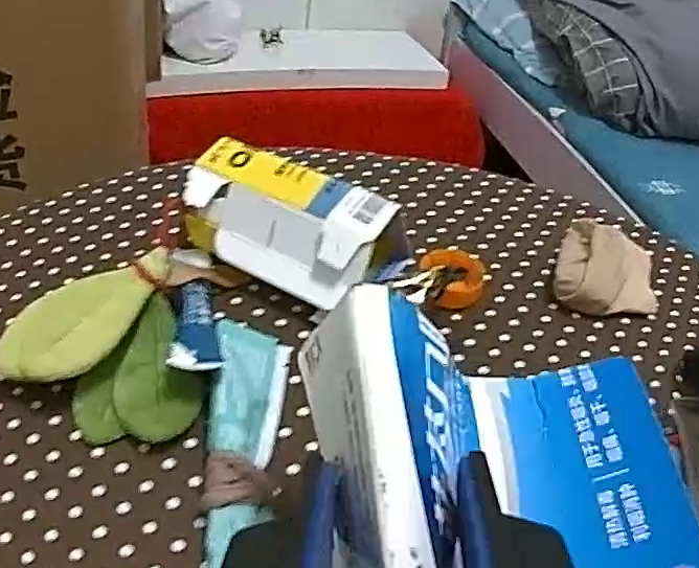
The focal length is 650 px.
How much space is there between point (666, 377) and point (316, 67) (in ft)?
3.979

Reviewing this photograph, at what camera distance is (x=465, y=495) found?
101 mm

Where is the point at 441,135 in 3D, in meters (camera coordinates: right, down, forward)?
(0.208, -0.343, 1.446)

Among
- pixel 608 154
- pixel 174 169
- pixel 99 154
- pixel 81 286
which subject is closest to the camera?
pixel 81 286

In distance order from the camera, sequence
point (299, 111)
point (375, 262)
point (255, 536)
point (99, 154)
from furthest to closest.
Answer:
point (299, 111) > point (99, 154) > point (375, 262) > point (255, 536)

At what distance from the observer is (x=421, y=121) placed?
1410mm

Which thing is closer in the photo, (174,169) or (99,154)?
(174,169)

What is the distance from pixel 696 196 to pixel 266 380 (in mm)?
1026

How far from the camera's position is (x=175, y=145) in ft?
4.237

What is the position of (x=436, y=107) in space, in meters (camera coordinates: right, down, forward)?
(0.192, -0.397, 1.395)

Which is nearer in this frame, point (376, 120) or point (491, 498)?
point (491, 498)

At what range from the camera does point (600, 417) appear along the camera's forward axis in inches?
5.67

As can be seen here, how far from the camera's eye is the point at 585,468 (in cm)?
13.4

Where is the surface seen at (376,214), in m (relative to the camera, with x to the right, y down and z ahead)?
(0.011, -0.028, 0.260)

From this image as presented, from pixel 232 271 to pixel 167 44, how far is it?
3.944 feet

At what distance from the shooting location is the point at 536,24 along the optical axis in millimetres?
1374

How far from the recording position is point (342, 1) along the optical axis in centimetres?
154.2

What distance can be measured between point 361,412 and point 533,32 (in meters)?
1.480

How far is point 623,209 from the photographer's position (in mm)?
1011

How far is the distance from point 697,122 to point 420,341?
127.9 cm

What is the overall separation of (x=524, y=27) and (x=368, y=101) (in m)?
0.437

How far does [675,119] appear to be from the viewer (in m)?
1.137

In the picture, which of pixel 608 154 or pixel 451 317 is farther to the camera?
pixel 608 154
